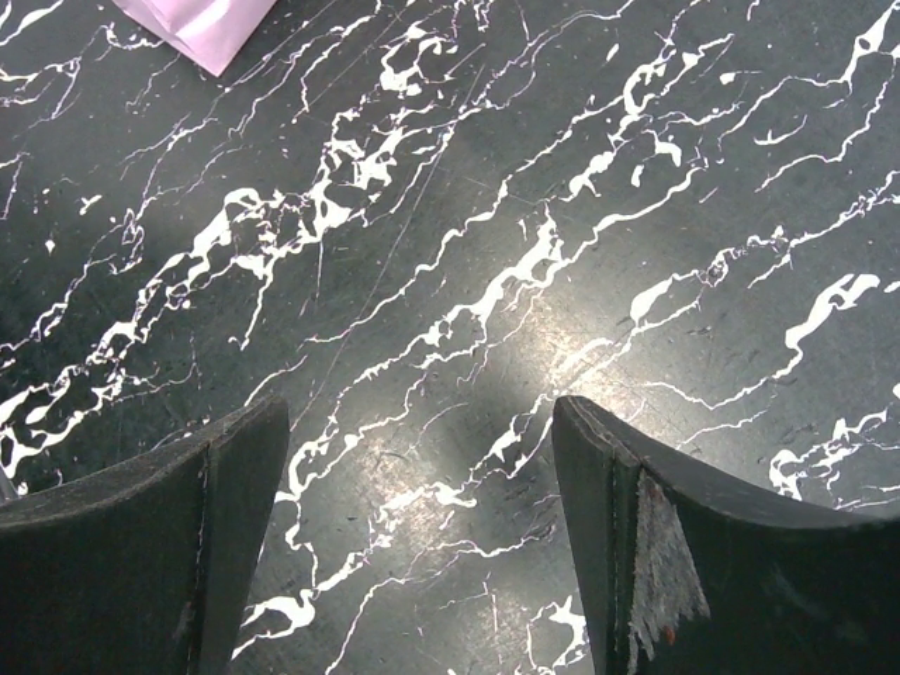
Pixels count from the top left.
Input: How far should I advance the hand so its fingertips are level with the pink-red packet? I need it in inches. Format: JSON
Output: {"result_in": 9.3}
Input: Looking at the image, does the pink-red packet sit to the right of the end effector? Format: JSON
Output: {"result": false}
